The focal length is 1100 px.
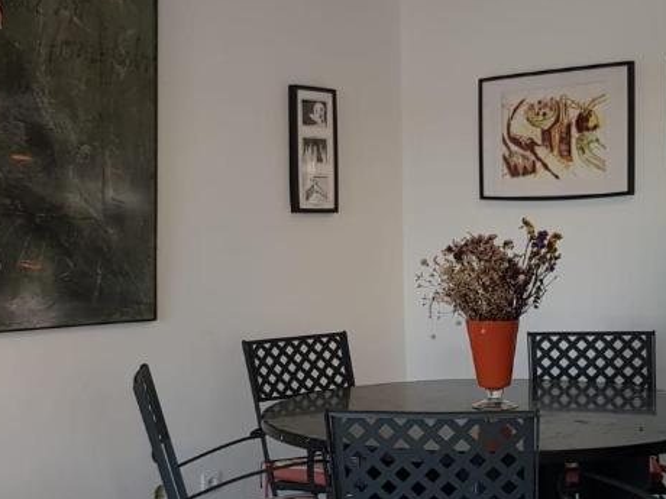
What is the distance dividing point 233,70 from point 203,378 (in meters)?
1.33

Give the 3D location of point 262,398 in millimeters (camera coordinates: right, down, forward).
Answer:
(-280, 599, 4404)

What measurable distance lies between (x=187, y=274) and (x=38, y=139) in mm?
872

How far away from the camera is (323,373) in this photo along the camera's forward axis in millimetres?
4532

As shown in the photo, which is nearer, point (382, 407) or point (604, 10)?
point (382, 407)

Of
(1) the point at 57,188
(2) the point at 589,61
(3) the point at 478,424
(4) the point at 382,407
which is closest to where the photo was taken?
(3) the point at 478,424

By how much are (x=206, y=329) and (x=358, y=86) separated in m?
1.47

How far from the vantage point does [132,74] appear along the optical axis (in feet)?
14.3

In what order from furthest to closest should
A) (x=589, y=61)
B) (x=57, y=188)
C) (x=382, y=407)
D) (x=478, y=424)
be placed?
(x=589, y=61) → (x=57, y=188) → (x=382, y=407) → (x=478, y=424)

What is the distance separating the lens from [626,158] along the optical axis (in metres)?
4.78

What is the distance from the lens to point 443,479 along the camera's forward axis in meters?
2.71

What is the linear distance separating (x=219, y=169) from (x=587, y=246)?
1684 millimetres

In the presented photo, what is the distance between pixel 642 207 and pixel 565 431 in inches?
79.3

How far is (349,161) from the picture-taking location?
17.5 ft

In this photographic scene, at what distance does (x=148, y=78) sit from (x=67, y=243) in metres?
0.75

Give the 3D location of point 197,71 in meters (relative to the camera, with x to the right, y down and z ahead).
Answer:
(-0.56, -0.74, 4.67)

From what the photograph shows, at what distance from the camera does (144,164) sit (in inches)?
173

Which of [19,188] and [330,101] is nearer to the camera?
[19,188]

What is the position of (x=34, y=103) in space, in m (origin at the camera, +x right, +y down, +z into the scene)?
(-1.08, -0.53, 4.07)

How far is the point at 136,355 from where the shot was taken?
442 centimetres

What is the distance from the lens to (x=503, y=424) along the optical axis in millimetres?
2646

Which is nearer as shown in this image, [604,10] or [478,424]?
[478,424]

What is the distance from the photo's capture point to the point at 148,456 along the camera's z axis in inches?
175
